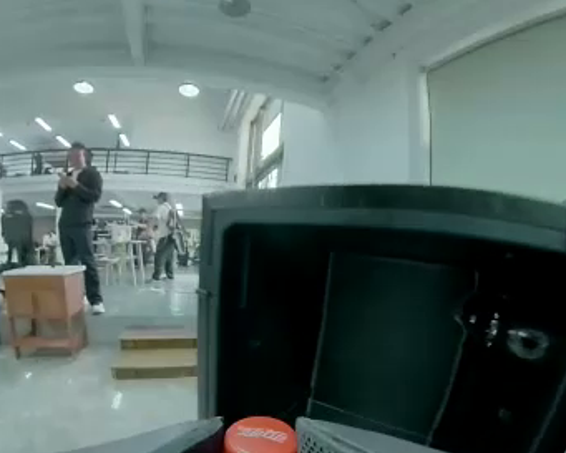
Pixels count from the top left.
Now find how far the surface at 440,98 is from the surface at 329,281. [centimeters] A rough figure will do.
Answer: 201
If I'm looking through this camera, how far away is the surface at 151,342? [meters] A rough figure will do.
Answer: 1.79
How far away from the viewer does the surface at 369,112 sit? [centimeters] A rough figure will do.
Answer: 222
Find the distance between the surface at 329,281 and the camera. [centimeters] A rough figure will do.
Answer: 53
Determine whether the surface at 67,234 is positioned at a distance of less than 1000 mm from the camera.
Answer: Nope
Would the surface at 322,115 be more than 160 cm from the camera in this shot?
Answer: Yep
